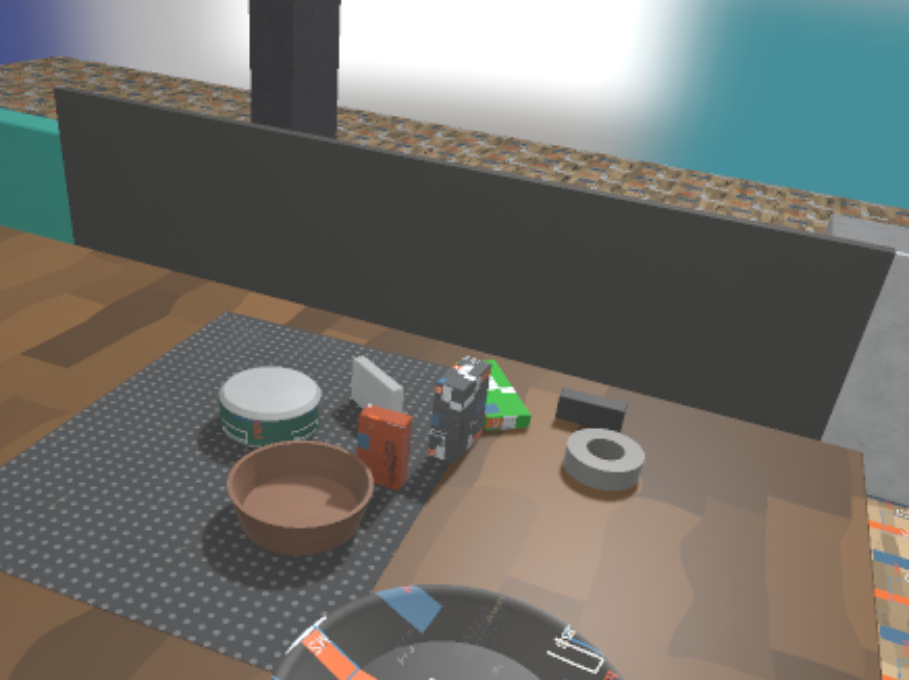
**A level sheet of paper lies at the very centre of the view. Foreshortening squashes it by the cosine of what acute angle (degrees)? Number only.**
64

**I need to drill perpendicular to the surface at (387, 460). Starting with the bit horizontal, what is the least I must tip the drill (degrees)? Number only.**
0

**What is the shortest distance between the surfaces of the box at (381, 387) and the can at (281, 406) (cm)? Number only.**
4.1

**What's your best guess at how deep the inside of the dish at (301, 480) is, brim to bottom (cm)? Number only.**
2.5

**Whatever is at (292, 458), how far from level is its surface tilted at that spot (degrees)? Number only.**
75

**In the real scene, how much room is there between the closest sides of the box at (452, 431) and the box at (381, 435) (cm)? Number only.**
4.0

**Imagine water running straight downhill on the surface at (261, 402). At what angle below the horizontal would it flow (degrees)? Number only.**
1

